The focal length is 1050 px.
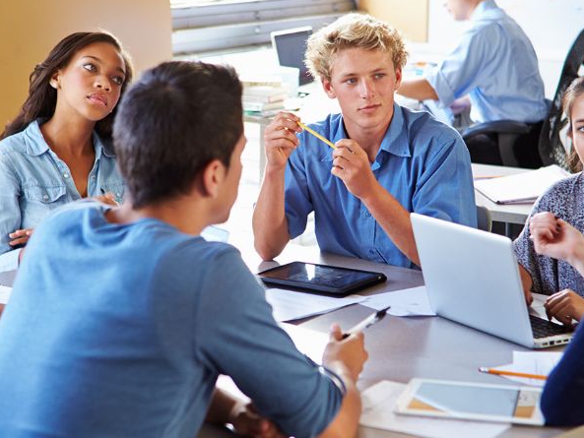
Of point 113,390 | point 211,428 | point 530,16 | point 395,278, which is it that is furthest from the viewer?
point 530,16

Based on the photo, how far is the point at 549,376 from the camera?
1.60 m

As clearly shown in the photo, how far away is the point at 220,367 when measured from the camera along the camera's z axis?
143cm

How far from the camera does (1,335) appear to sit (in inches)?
57.8

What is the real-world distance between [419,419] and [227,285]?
0.43 metres

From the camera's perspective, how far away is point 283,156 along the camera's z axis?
8.48ft

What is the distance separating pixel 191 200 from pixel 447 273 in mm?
735

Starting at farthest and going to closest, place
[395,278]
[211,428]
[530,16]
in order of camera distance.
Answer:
[530,16], [395,278], [211,428]

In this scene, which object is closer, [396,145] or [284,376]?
[284,376]

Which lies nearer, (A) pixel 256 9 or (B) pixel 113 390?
(B) pixel 113 390

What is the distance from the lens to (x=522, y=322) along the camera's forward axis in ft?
6.32

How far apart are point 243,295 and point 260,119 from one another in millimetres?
3291

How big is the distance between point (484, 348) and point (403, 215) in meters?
0.61

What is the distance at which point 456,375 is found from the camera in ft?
6.01

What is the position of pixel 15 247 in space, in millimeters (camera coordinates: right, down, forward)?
(-701, 72, 2661)

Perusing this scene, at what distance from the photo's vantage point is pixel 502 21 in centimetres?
506

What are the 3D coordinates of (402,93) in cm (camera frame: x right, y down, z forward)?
(55, -62, 519)

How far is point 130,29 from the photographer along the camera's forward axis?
4.30m

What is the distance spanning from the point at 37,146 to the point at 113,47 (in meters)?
0.35

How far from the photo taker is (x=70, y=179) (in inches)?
112

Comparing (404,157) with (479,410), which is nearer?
(479,410)

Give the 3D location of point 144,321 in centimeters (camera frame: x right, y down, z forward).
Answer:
(-19, 13, 136)

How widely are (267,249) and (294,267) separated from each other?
0.13 m
